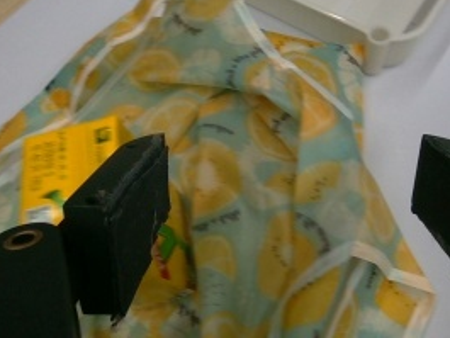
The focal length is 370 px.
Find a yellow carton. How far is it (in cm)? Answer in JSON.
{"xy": [68, 152], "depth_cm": 14.6}
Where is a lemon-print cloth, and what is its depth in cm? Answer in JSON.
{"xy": [298, 264], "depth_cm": 17.0}
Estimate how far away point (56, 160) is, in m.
0.145
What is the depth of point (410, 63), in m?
0.276
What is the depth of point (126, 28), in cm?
24.1
